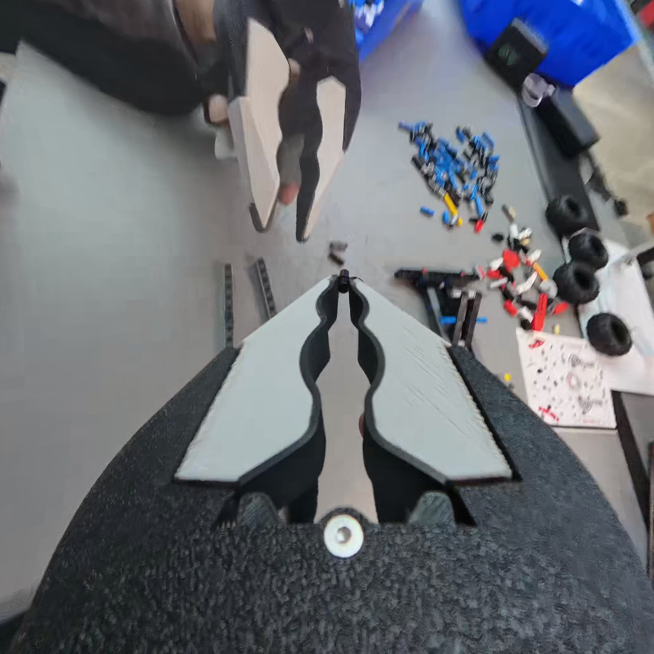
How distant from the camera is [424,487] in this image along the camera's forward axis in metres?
0.067

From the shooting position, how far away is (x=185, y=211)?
270 mm

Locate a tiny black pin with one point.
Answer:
(344,276)

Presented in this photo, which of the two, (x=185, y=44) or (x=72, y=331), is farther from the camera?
(x=185, y=44)

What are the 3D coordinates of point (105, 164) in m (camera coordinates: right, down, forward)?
(-0.161, -0.120, 0.258)

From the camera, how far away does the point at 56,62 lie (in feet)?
0.873

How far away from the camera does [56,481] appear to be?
20.2cm

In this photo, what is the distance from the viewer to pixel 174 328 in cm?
24.4

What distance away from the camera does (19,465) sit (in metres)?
0.198

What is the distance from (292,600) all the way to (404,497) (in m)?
0.035

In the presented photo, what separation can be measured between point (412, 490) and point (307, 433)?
24 millimetres

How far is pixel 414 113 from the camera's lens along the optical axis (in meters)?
0.410

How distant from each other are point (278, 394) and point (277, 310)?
0.196 metres

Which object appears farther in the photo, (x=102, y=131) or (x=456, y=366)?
(x=102, y=131)

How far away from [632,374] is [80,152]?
61.5cm

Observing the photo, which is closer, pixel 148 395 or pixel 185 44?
pixel 148 395

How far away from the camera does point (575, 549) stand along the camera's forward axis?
53 millimetres

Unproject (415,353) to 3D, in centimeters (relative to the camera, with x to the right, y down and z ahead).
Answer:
(2.5, 0.7, 9.3)
